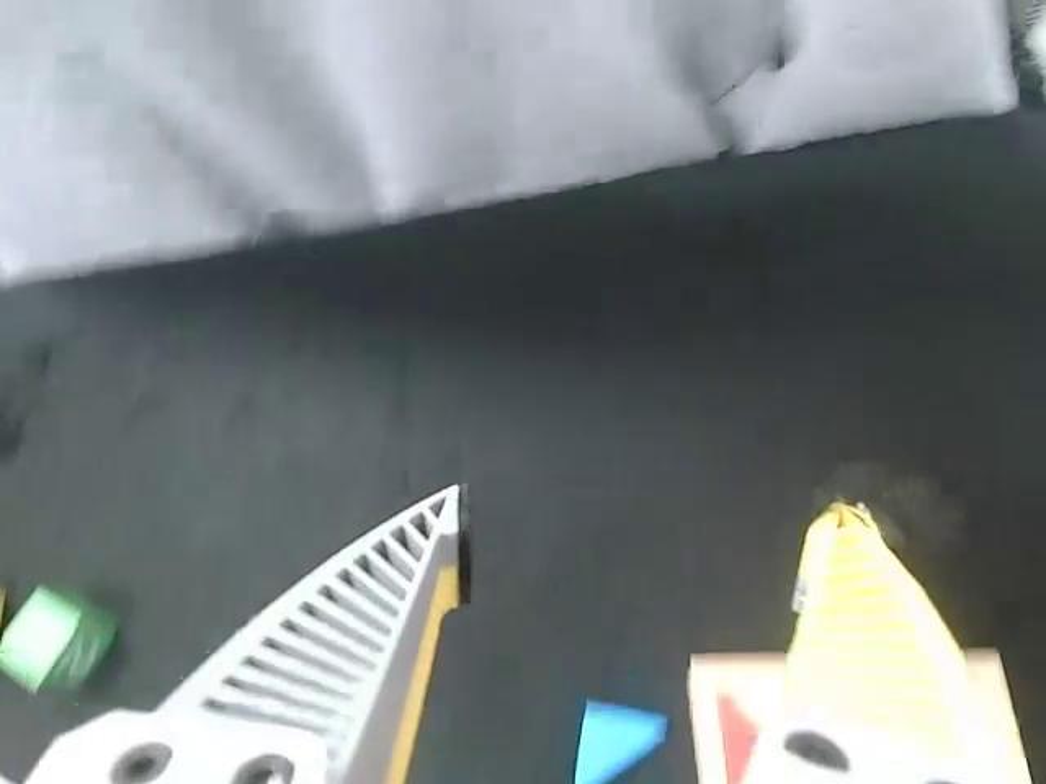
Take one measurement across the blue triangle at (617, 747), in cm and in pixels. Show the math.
Actual span: about 3.0 cm
Edge pixels: (577, 740), (649, 753)
Apparent span = sqrt((649 - 577)^2 + (753 - 740)^2) = 73 px
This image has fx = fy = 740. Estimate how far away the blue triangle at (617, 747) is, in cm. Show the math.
Depth = focal length * actual span / apparent span = 740 * 3.0 / 73 = 30.4 cm
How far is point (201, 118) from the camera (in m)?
0.408
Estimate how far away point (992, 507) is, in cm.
31.5
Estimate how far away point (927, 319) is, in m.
0.353
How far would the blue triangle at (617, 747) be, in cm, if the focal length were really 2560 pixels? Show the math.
Depth = focal length * actual span / apparent span = 2560 * 3.0 / 73 = 105.2 cm
